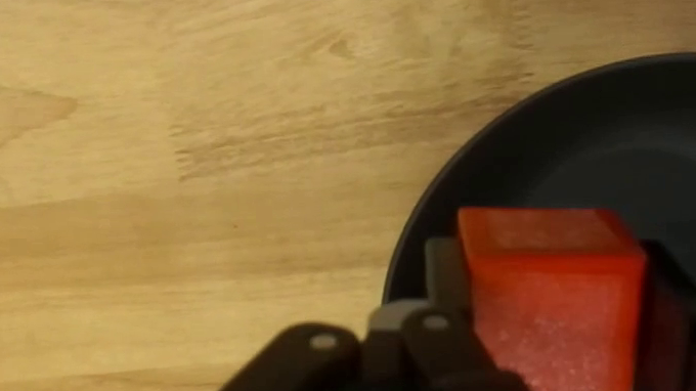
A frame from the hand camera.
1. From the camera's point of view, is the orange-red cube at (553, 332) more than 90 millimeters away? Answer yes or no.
Yes.
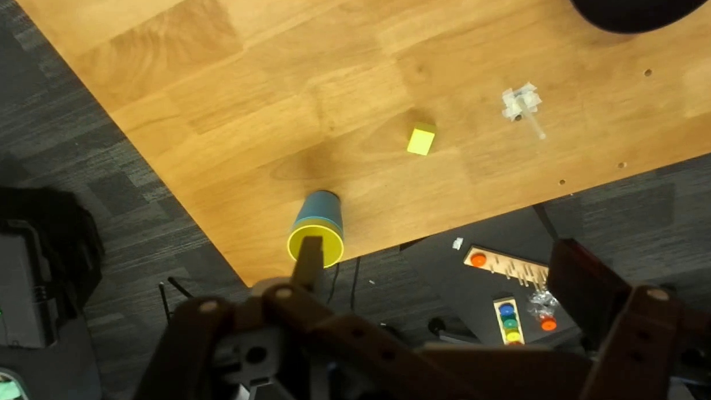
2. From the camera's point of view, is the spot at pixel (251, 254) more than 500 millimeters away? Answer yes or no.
Yes.
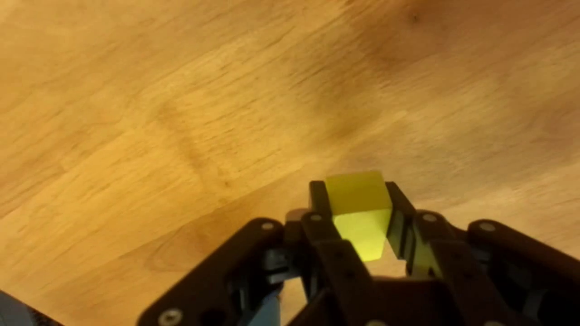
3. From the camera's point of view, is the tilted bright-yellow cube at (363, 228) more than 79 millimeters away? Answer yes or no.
Yes.
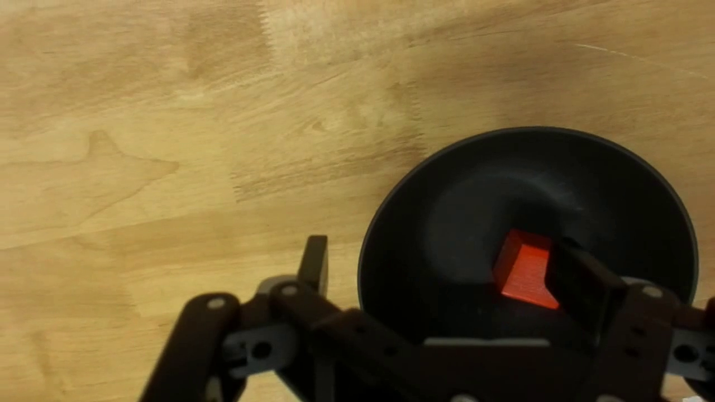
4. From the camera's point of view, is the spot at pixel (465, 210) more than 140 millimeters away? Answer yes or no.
Yes.
